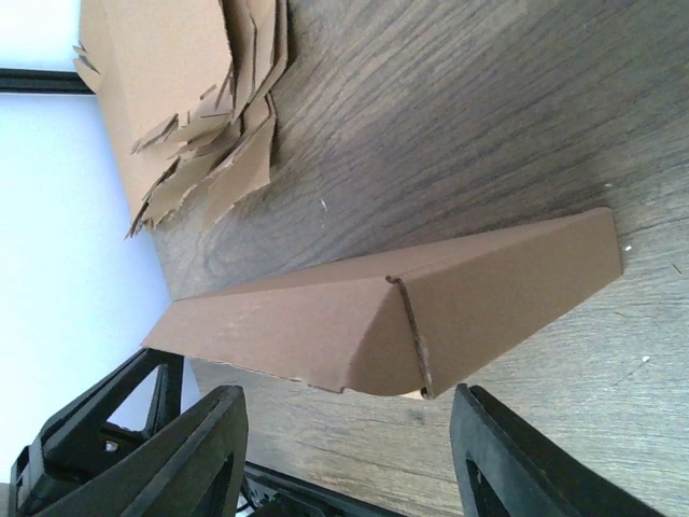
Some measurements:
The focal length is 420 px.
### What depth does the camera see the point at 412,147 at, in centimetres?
25.4 cm

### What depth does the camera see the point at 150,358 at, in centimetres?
24.1 cm

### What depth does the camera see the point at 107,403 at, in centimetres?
21.9 cm

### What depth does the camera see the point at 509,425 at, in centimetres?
7.2 cm

